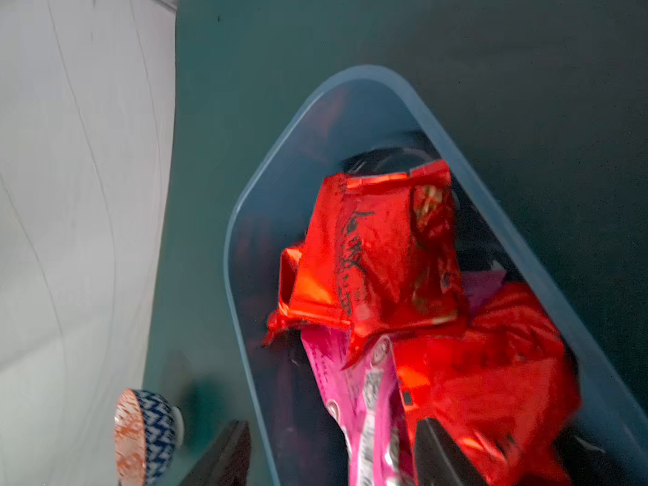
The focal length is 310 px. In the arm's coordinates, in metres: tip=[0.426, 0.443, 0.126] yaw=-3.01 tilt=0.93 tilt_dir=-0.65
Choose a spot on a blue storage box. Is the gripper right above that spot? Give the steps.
Blue storage box: pixel (366, 112)
Spot straight below the gripper: (389, 421)
Error right in the picture ≈ -0.025 m
Error up in the picture ≈ 0.144 m
Picture right, in the arm's axes = (cos(yaw), sin(yaw)) = (cos(-3.01), sin(-3.01)) = (-0.991, -0.131)
Picture up, in the arm's axes = (-sin(yaw), cos(yaw)) = (0.131, -0.991)
Move = error right × picture right + error up × picture up = -0.025 × (-0.991, -0.131) + 0.144 × (0.131, -0.991) = (0.044, -0.139) m
Target = tip + move = (0.426, 0.443) + (0.044, -0.139) = (0.470, 0.304) m
Length of the move = √(0.044² + (-0.139)²) = 0.146 m
Lined up (within 0.02 m)? 0.146 ≥ 0.02, so no
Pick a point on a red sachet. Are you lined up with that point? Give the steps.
Red sachet: pixel (378, 271)
Spot straight below the gripper: (389, 421)
Error right in the picture ≈ 0.000 m
Error up in the picture ≈ 0.053 m
Picture right, in the arm's axes = (cos(yaw), sin(yaw)) = (cos(-3.01), sin(-3.01)) = (-0.991, -0.131)
Picture up, in the arm's axes = (-sin(yaw), cos(yaw)) = (0.131, -0.991)
Move = error right × picture right + error up × picture up = 0.000 × (-0.991, -0.131) + 0.053 × (0.131, -0.991) = (0.007, -0.053) m
Target = tip + move = (0.426, 0.443) + (0.007, -0.053) = (0.433, 0.390) m
Length of the move = √(0.007² + (-0.053)²) = 0.053 m
Lined up (within 0.02 m)? 0.053 ≥ 0.02, so no
